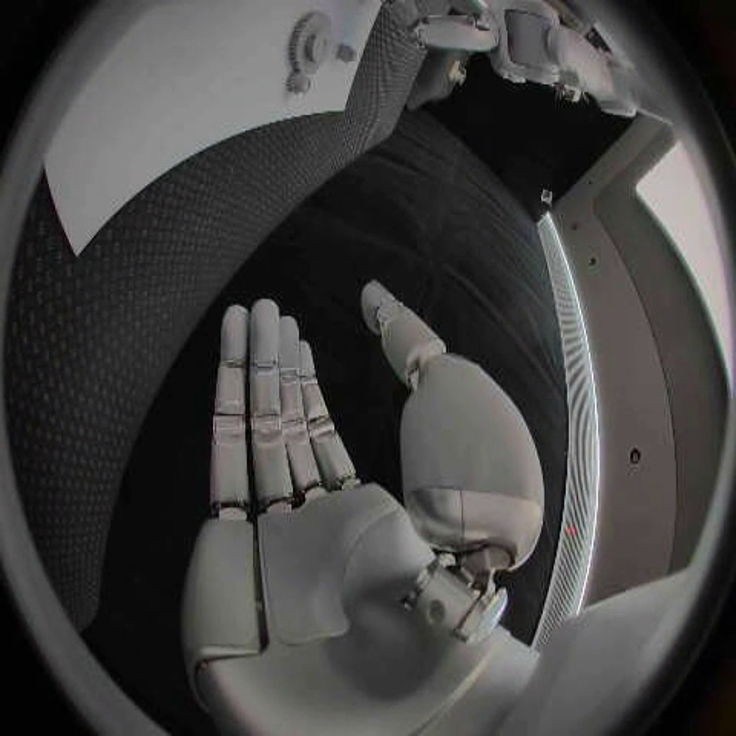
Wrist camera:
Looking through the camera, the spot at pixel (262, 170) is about 197 mm away.
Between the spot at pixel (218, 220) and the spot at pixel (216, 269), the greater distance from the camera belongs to the spot at pixel (216, 269).
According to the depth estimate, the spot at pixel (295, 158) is 239 mm from the camera.
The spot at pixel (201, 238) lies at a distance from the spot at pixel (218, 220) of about 27 mm.
